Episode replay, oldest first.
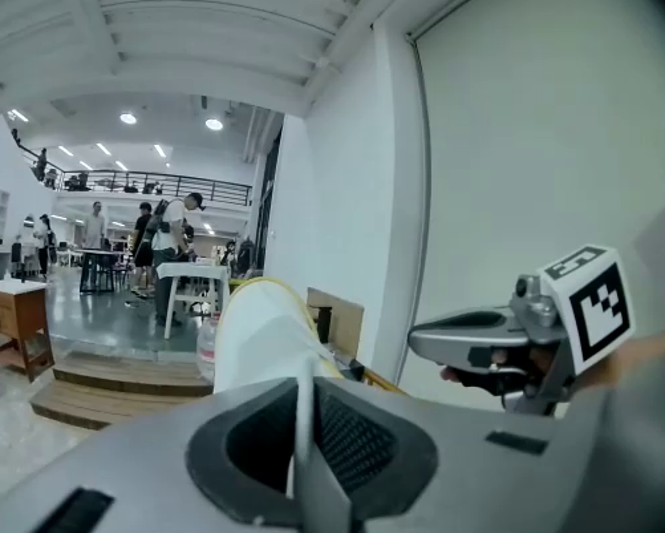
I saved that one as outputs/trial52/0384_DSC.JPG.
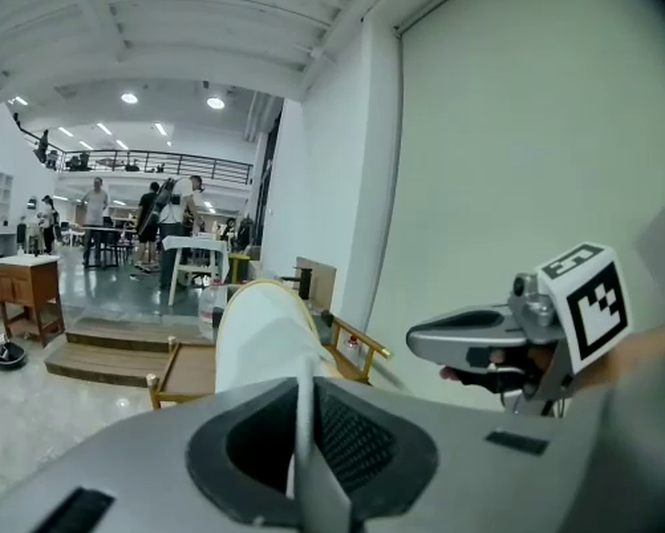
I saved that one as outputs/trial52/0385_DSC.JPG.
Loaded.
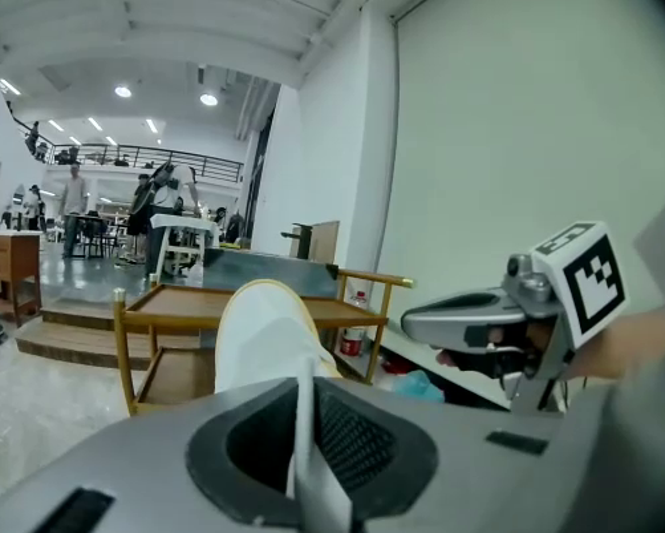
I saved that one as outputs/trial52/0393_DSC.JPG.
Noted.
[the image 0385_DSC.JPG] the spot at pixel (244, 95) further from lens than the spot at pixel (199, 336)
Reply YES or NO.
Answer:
YES
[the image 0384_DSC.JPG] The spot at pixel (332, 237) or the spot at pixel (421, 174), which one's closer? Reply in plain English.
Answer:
Of the spot at pixel (421, 174) and the spot at pixel (332, 237), the one in front from the camera's view is the spot at pixel (421, 174).
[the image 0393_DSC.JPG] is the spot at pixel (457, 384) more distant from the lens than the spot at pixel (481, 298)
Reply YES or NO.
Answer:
YES
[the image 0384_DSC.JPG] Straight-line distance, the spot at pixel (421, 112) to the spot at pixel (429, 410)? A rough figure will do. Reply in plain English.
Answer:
The spot at pixel (429, 410) lies at a distance from the spot at pixel (421, 112) of about 1130 mm.
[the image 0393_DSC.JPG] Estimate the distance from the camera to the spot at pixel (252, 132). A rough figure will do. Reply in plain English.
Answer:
The distance between the lens and the spot at pixel (252, 132) is 5470 mm.
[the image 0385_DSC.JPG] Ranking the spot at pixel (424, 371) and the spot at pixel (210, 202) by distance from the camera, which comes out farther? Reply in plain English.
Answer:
Comparing the spot at pixel (424, 371) with the spot at pixel (210, 202), the object at greater depth is the spot at pixel (210, 202).
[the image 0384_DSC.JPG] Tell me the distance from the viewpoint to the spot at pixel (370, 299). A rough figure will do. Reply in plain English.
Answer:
The distance between the lens and the spot at pixel (370, 299) is 769 mm.
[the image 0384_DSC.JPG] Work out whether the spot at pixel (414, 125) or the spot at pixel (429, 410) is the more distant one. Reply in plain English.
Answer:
Of the spot at pixel (414, 125) and the spot at pixel (429, 410), the one sitting further away is the spot at pixel (414, 125).
